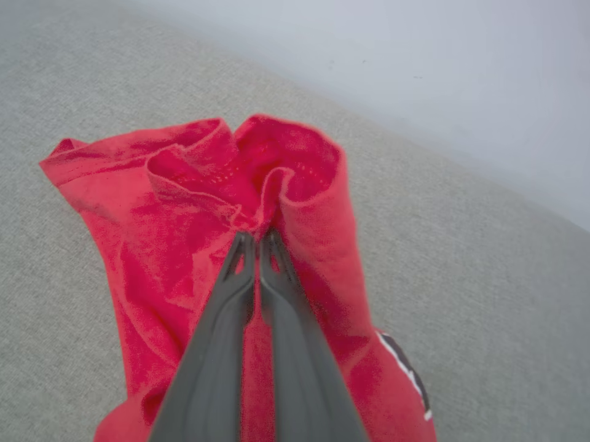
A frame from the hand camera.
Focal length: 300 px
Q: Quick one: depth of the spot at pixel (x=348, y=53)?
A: about 0.414 metres
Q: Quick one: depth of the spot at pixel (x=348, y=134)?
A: about 0.294 metres
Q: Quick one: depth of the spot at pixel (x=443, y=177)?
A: about 0.307 metres
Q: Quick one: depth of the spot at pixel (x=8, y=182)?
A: about 0.179 metres
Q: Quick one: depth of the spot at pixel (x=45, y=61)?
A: about 0.235 metres
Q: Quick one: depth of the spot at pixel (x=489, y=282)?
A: about 0.254 metres
